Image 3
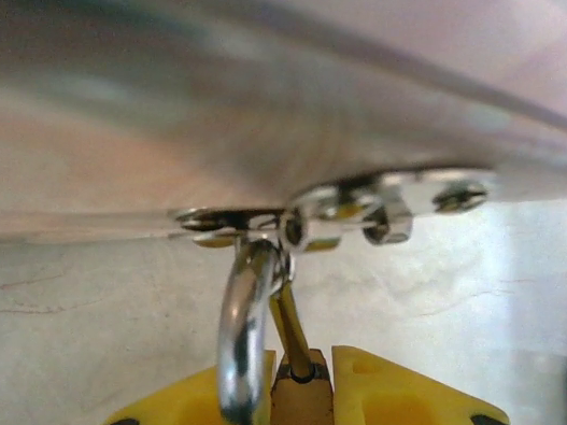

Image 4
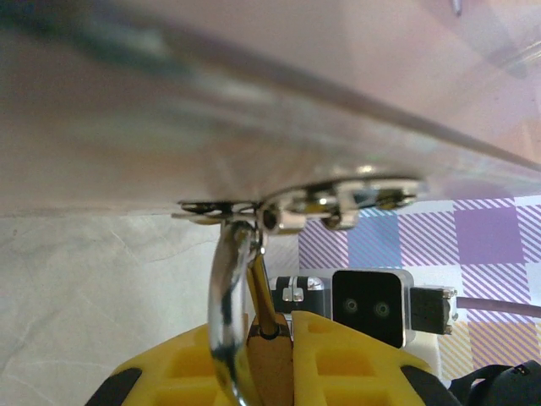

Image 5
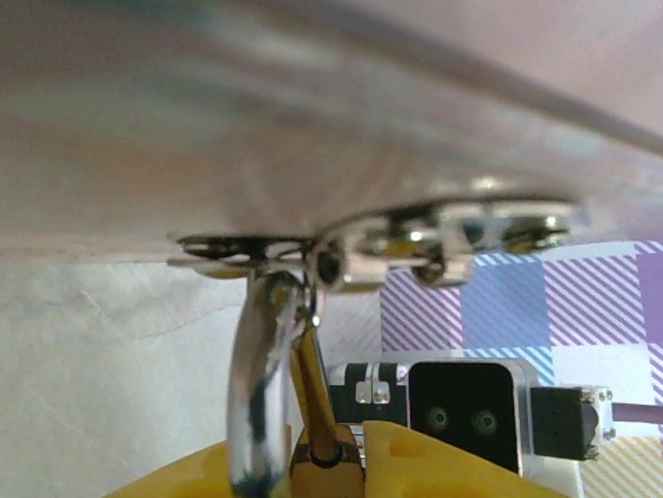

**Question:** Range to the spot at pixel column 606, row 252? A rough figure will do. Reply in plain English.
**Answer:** 22 inches from the camera.

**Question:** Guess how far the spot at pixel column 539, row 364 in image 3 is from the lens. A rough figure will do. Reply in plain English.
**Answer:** About 10 inches.

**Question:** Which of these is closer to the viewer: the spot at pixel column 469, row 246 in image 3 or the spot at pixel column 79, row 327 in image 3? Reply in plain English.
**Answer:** The spot at pixel column 79, row 327 in image 3 is closer.

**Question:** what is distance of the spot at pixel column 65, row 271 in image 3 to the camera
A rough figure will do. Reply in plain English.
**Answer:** It's roughly 4 inches from the lens.

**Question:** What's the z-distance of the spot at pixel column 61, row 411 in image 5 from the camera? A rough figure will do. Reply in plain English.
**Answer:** Looks like 6 inches.

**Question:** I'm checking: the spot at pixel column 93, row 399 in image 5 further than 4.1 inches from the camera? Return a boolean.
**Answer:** true

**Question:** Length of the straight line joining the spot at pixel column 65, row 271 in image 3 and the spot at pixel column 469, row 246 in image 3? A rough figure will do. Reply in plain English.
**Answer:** Looks like 8 inches.

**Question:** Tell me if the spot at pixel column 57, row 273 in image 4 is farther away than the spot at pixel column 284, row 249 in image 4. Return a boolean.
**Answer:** false

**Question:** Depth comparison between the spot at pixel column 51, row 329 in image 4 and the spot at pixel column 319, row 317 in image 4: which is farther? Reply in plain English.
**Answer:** the spot at pixel column 51, row 329 in image 4

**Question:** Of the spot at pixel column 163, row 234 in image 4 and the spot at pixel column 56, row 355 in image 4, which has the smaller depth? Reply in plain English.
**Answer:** It looks like the spot at pixel column 56, row 355 in image 4 is nearer.

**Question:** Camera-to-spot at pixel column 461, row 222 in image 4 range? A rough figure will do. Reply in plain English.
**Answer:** Its depth is about 21 inches.

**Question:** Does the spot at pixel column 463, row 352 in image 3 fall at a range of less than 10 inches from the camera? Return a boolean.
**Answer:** true

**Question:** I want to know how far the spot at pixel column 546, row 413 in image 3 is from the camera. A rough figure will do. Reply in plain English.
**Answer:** 10 inches.

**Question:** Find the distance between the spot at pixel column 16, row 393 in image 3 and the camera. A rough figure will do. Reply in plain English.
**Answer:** About 3 inches from the camera.

